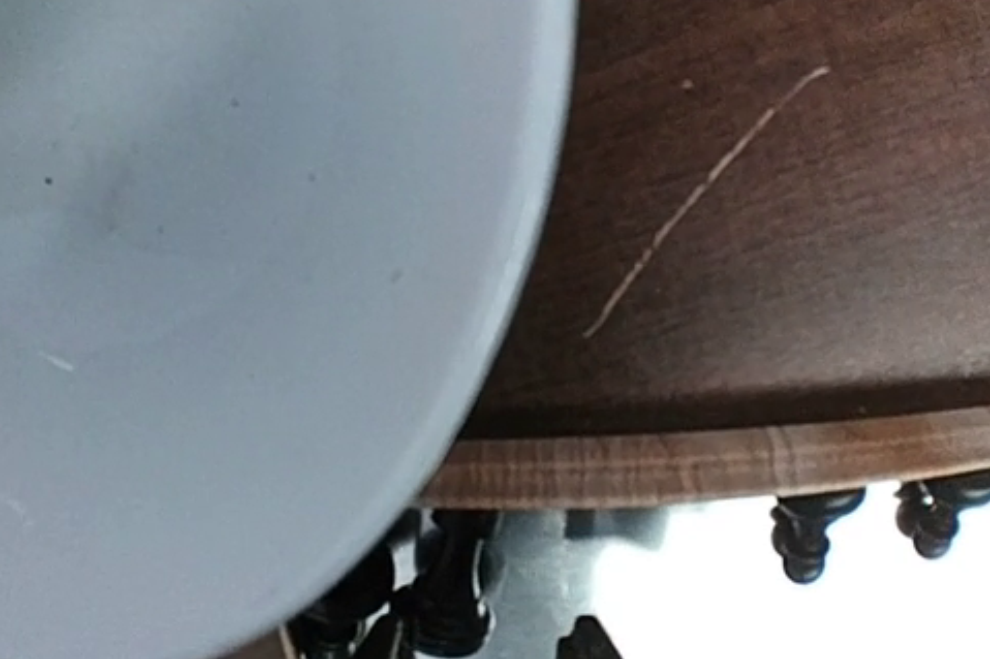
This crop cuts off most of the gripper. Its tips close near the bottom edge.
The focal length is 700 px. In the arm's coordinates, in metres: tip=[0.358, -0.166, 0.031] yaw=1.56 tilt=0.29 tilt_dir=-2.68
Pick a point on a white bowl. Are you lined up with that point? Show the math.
White bowl: at (187, 58)
Spot straight below the gripper: (495, 613)
Gap right in the image ≈ -0.047 m
Gap up in the image ≈ 0.085 m
Image right, in the arm's axes = (cos(yaw), sin(yaw)) = (cos(1.56), sin(1.56)) = (0.011, 1.000)
Image up, in the arm's axes = (-sin(yaw), cos(yaw)) = (-1.000, 0.011)
Move = gap right · image right + gap up · image up = -0.047 · (0.011, 1.000) + 0.085 · (-1.000, 0.011) = (-0.086, -0.046) m
Target = tip + move = (0.358, -0.166) + (-0.086, -0.046) = (0.272, -0.212) m
Distance to move = √((-0.086)² + (-0.046)²) = 0.098 m
Lined up (within 0.02 m)? 0.098 ≥ 0.02, so no
